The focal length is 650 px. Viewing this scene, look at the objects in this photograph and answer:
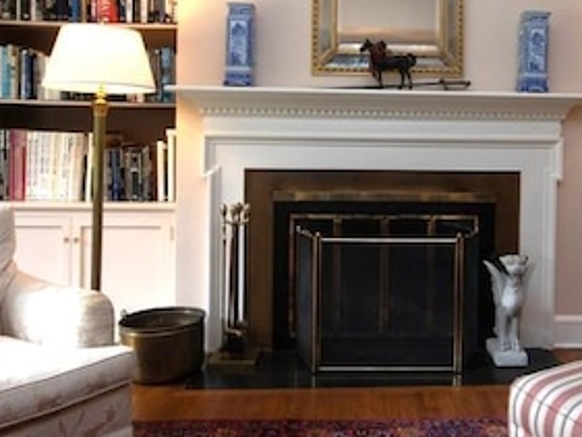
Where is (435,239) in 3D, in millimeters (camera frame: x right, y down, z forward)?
(633, 87, 2766)

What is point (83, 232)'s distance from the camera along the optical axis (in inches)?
134

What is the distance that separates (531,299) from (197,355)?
153cm

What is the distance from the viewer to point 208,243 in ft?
10.3

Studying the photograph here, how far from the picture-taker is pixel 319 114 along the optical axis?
2.97m

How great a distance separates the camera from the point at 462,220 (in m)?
2.81

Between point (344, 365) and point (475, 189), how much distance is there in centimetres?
99

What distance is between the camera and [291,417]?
8.36ft

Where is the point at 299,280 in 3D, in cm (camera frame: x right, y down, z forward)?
(5, 26, 296)

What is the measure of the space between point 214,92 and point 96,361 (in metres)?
1.28

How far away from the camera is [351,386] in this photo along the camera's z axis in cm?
279

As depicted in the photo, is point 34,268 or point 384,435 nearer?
point 384,435

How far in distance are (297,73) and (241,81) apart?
27 centimetres

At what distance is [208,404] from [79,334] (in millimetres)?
764

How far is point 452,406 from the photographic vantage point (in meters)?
2.55

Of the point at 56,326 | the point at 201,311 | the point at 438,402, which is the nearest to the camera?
the point at 56,326

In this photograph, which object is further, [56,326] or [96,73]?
[96,73]

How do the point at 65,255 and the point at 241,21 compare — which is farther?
the point at 65,255

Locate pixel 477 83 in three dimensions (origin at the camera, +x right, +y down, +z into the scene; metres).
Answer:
(0.88, -0.64, 2.92)

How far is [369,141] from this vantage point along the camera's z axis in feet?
9.78

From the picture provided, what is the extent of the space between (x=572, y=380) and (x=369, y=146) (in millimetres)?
1603

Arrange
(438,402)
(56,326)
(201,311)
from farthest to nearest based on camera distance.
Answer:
(201,311) > (438,402) > (56,326)

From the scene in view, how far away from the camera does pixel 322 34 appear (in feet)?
9.72
